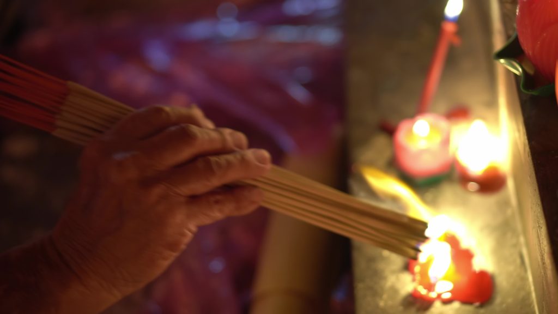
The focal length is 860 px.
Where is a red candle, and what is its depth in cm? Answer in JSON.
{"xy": [448, 269], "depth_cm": 49.8}
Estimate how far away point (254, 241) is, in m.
0.661
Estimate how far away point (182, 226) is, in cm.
47.5
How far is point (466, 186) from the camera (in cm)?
54.8
